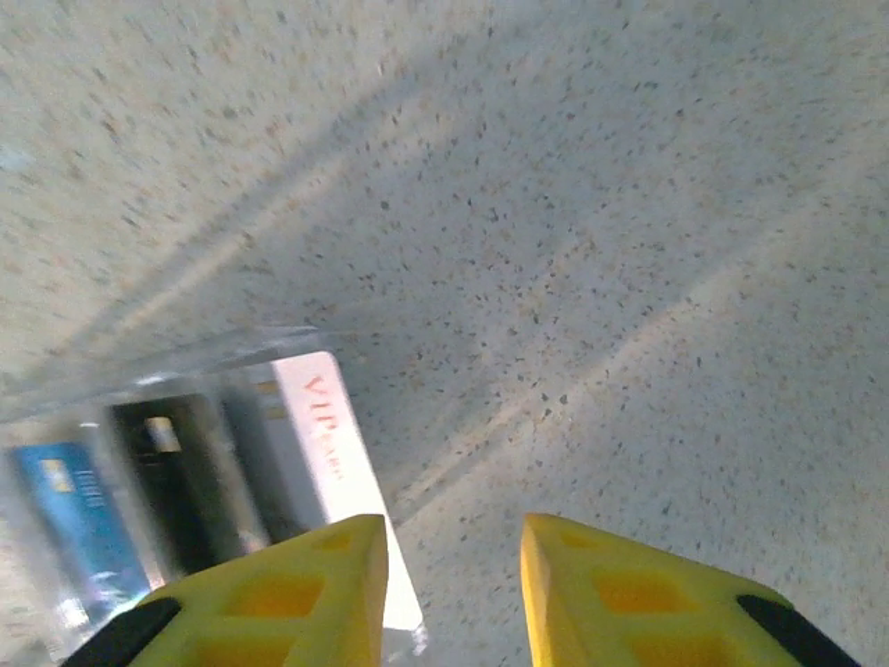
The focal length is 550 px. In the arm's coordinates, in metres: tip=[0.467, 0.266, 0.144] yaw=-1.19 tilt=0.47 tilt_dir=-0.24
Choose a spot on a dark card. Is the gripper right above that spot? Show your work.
Dark card: at (172, 487)
Spot straight below the gripper: (362, 403)
Error right in the image ≈ -0.061 m
Error up in the image ≈ -0.011 m
Image right, in the arm's axes = (cos(yaw), sin(yaw)) = (cos(-1.19), sin(-1.19)) = (0.372, -0.928)
Image up, in the arm's axes = (-sin(yaw), cos(yaw)) = (0.928, 0.372)
Move = error right * image right + error up * image up = -0.061 * (0.372, -0.928) + (-0.011) * (0.928, 0.372) = (-0.033, 0.053) m
Goal = tip + move = (0.467, 0.266) + (-0.033, 0.053) = (0.434, 0.319) m
Distance to move = sqrt((-0.033)^2 + 0.053^2) = 0.062 m
Lined up (within 0.02 m)? 0.062 >= 0.02, so no
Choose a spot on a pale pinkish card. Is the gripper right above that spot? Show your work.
Pale pinkish card: at (325, 453)
Spot straight below the gripper: (362, 403)
Error right in the image ≈ -0.018 m
Error up in the image ≈ -0.002 m
Image right, in the arm's axes = (cos(yaw), sin(yaw)) = (cos(-1.19), sin(-1.19)) = (0.372, -0.928)
Image up, in the arm's axes = (-sin(yaw), cos(yaw)) = (0.928, 0.372)
Move = error right * image right + error up * image up = -0.018 * (0.372, -0.928) + (-0.002) * (0.928, 0.372) = (-0.009, 0.016) m
Goal = tip + move = (0.467, 0.266) + (-0.009, 0.016) = (0.458, 0.282) m
Distance to move = sqrt((-0.009)^2 + 0.016^2) = 0.018 m
Lined up (within 0.02 m)? 0.018 < 0.02, so yes
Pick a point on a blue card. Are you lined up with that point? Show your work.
Blue card: at (67, 535)
Spot straight below the gripper: (362, 403)
Error right in the image ≈ -0.096 m
Error up in the image ≈ -0.032 m
Image right, in the arm's axes = (cos(yaw), sin(yaw)) = (cos(-1.19), sin(-1.19)) = (0.372, -0.928)
Image up, in the arm's axes = (-sin(yaw), cos(yaw)) = (0.928, 0.372)
Move = error right * image right + error up * image up = -0.096 * (0.372, -0.928) + (-0.032) * (0.928, 0.372) = (-0.065, 0.077) m
Goal = tip + move = (0.467, 0.266) + (-0.065, 0.077) = (0.402, 0.343) m
Distance to move = sqrt((-0.065)^2 + 0.077^2) = 0.101 m
Lined up (within 0.02 m)? 0.101 >= 0.02, so no
